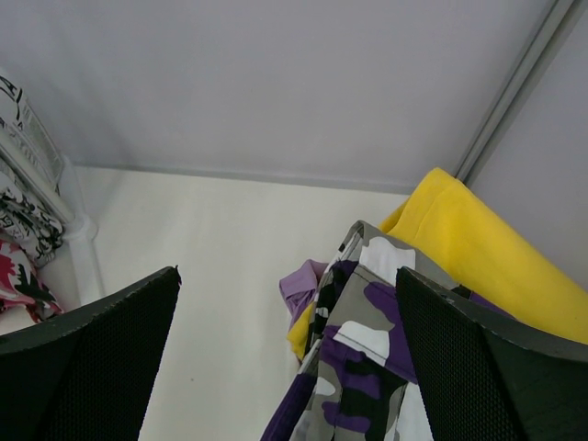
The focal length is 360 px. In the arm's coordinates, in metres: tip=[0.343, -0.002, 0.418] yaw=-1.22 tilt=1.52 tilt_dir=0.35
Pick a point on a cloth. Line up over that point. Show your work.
Cloth: pixel (442, 220)
Where the gripper would land: (282, 422)
Offset right in the image ≈ 0.157 m
Offset up in the image ≈ 0.144 m
Image right, in the arm's axes = (cos(yaw), sin(yaw)) = (cos(-1.22), sin(-1.22)) = (0.344, -0.939)
Image up, in the arm's axes = (-sin(yaw), cos(yaw)) = (0.939, 0.344)
Move = offset right · image right + offset up · image up = 0.157 · (0.344, -0.939) + 0.144 · (0.939, 0.344) = (0.189, -0.098) m
Goal = tip + move = (0.343, -0.002) + (0.189, -0.098) = (0.532, -0.100) m
Distance to move = √(0.189² + (-0.098)²) = 0.213 m
Already lined up (within 0.02 m)? 0.213 ≥ 0.02, so no
